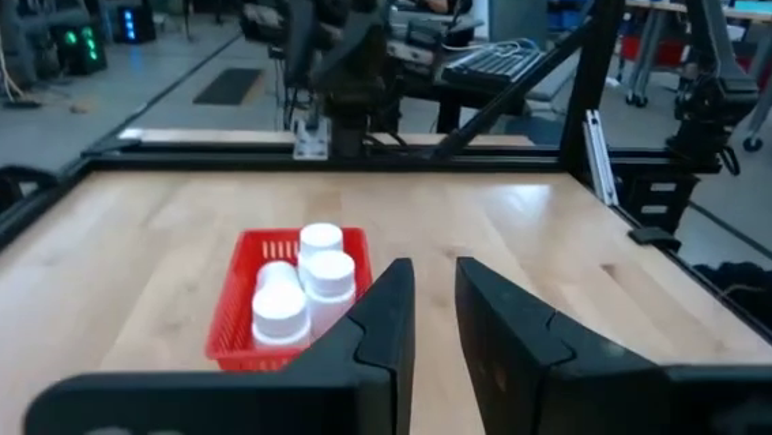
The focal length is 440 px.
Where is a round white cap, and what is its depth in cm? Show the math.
Position in the image: (279, 300)
Opposite edges: (277, 281), (282, 337)
Apparent span = sqrt((282 - 277)**2 + (337 - 281)**2) = 56 px
Real span ~ 3.9 cm
Depth = focal length * real span / apparent span = 440 * 3.9 / 56 = 30.6 cm
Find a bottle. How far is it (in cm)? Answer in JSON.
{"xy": [330, 287], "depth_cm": 32.2}
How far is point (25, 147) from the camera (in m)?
2.605
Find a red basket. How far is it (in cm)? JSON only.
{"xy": [264, 246], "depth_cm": 40.3}
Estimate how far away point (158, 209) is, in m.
0.543
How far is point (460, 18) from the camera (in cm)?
134.6
